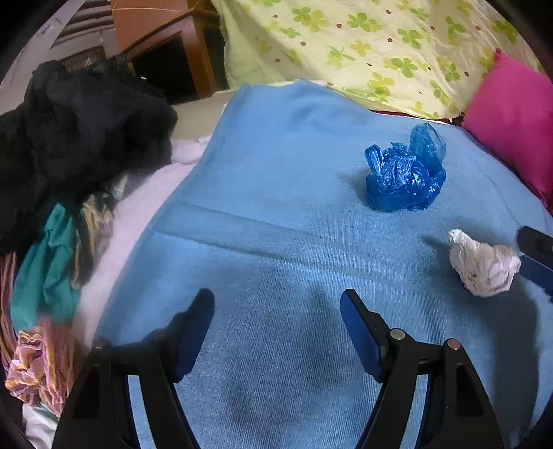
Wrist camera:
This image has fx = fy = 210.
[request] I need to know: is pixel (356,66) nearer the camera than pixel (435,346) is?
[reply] no
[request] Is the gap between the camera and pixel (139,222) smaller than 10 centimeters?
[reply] no
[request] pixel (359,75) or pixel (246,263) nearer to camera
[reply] pixel (246,263)
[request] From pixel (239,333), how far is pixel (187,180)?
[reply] around 26.9 centimeters
